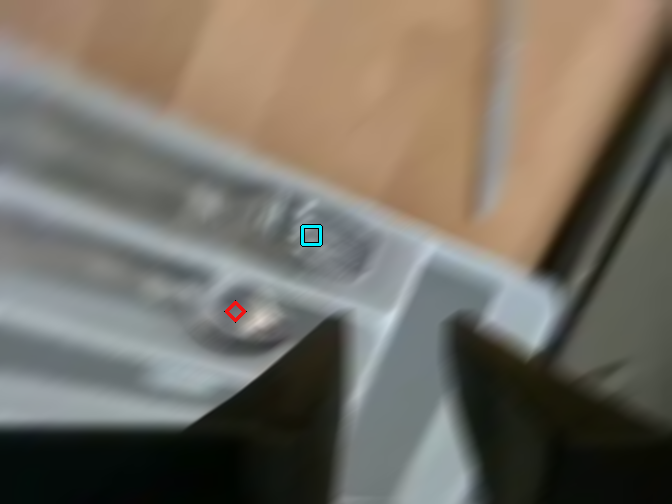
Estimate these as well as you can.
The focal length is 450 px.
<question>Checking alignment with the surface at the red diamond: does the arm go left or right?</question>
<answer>Left.</answer>
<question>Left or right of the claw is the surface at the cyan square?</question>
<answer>Left.</answer>
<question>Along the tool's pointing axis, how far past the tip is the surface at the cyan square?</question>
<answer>0.161 meters.</answer>
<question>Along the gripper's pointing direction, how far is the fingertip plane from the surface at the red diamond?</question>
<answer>0.137 meters.</answer>
